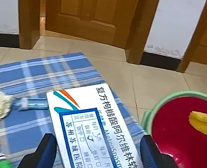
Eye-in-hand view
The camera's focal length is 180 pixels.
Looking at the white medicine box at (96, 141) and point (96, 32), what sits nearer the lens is the white medicine box at (96, 141).
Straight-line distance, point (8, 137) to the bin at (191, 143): 19.1 inches.
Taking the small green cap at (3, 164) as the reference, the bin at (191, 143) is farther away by 11.7 inches.
